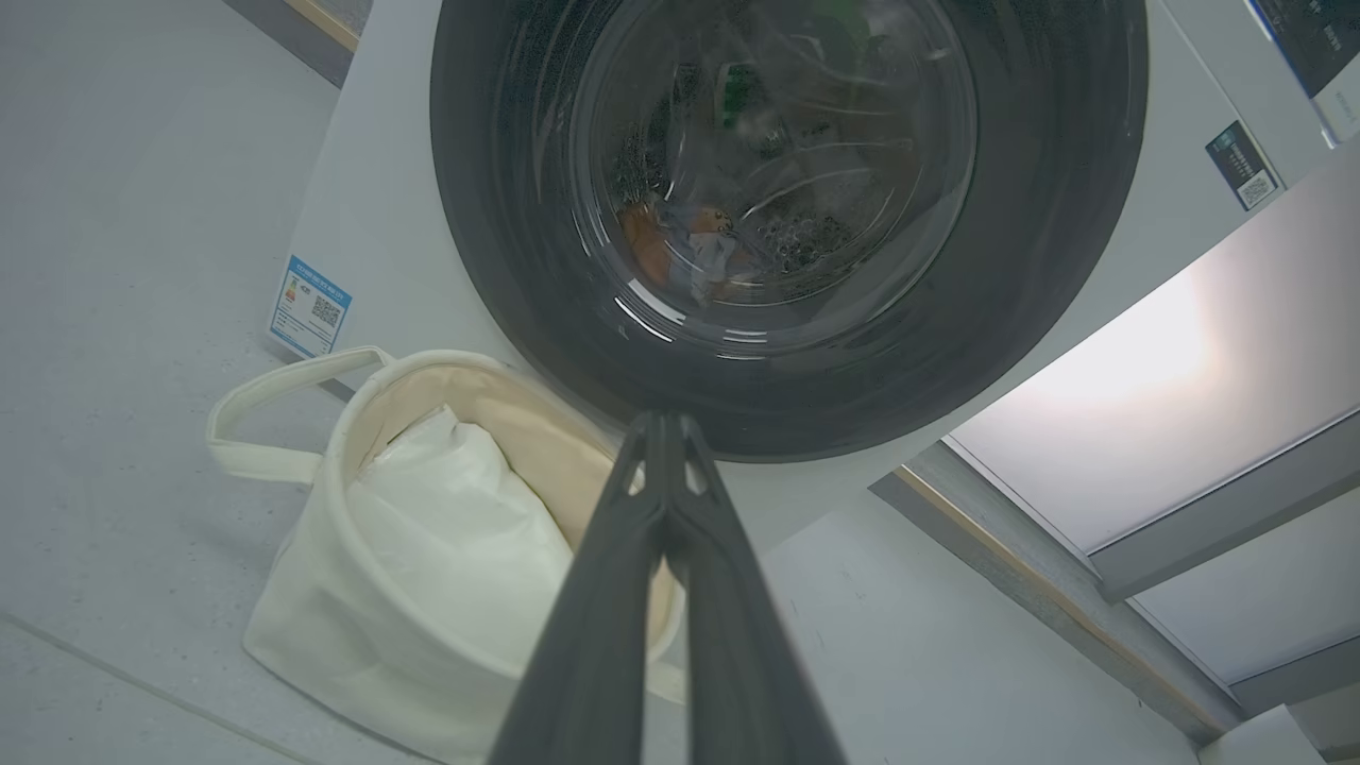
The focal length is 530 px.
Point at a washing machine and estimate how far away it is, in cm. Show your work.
Location: (777, 214)
Edge pixels: (284, 275), (1173, 275)
Size in the image = 1173 − 284 = 889 px
Real size ≈ 79.6 cm
Depth = focal length × real size / size in the image = 530 × 79.6 / 889 = 47.5 cm
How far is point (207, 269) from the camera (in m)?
0.62
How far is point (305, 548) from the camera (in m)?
0.33
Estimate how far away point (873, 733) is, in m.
0.81
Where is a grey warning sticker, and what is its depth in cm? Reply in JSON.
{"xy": [1235, 152], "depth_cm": 34.0}
